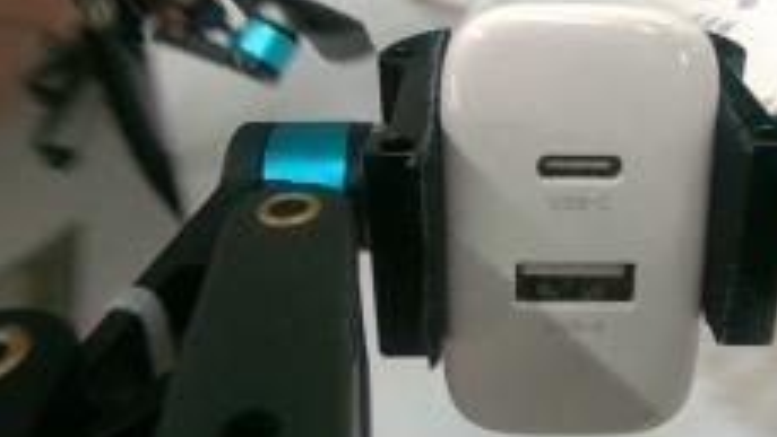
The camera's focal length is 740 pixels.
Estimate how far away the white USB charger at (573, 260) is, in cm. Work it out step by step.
Physical size ~ 5.7 cm
Edges: (568, 431), (583, 4)
Size in the image = sqrt((583 - 568)**2 + (431 - 4)**2) = 427 px
Distance from the camera = focal length * physical size / size in the image = 740 * 5.7 / 427 = 9.9 cm
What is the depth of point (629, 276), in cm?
9.4
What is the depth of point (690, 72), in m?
0.09
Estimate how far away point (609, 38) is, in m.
0.09
